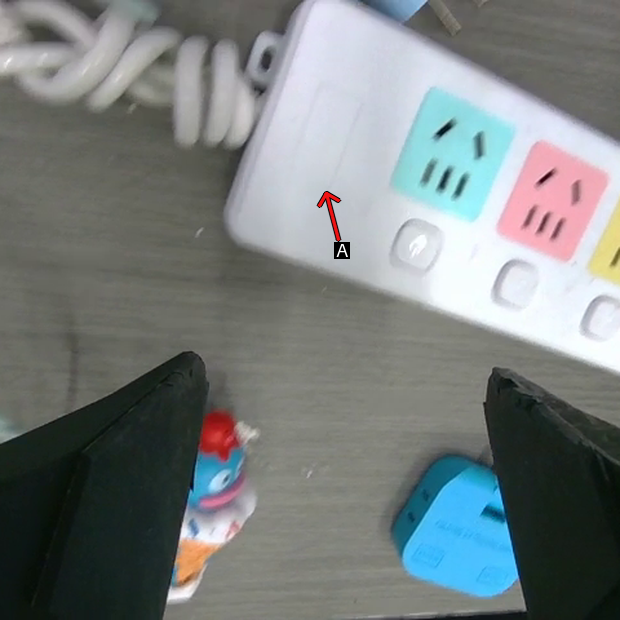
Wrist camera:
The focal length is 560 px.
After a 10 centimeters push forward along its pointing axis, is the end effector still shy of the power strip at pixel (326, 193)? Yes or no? No
